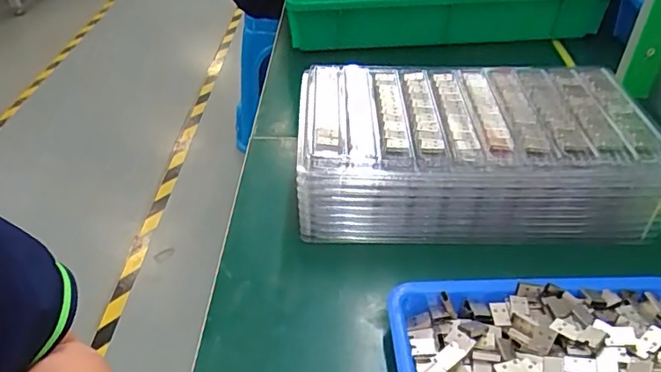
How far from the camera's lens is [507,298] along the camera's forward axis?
39.1 cm

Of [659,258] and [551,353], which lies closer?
[551,353]

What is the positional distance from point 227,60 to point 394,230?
7.193 feet

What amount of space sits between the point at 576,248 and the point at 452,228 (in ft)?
0.338

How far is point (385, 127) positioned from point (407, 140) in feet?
0.078

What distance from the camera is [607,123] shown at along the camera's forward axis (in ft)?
1.486

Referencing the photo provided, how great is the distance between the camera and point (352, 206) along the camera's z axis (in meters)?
0.443

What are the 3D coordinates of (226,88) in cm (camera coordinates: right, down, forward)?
(-40.2, -37.4, 203.6)

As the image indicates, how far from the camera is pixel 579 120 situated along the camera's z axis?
0.458 m

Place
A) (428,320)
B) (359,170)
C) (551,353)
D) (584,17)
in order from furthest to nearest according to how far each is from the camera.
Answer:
1. (584,17)
2. (359,170)
3. (428,320)
4. (551,353)

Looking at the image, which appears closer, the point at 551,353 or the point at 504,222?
the point at 551,353

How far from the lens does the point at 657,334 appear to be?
0.354 m

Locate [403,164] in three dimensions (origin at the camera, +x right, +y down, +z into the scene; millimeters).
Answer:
(56, -16, 425)

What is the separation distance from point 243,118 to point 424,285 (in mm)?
1544

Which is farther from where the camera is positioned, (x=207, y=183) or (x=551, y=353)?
(x=207, y=183)

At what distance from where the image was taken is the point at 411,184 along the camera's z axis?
0.426 meters

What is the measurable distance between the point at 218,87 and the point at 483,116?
5.672 ft

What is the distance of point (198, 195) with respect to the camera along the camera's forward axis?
2015 mm

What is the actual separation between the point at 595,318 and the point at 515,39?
0.517m

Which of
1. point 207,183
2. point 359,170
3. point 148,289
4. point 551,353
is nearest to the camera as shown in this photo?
point 551,353

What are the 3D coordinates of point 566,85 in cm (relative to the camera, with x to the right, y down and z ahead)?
(21.4, -9.1, 50.5)

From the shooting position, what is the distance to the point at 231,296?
1.383ft

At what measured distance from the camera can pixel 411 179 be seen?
1.388ft
